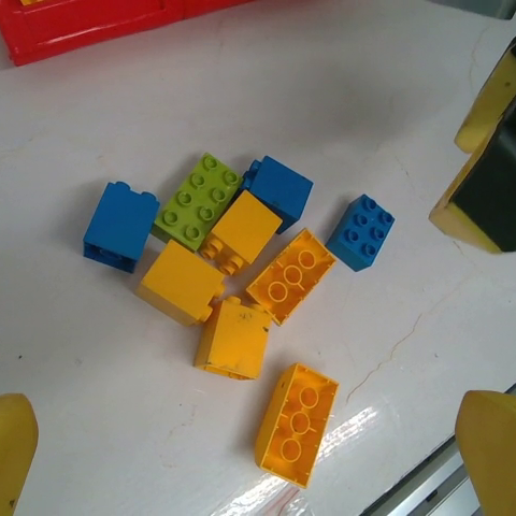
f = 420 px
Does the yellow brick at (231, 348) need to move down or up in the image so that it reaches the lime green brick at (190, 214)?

Up.

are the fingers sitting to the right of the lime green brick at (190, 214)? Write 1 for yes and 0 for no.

1

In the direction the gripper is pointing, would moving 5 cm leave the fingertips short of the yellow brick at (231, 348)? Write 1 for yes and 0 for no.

1

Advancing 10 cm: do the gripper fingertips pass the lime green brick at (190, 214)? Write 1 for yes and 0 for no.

0

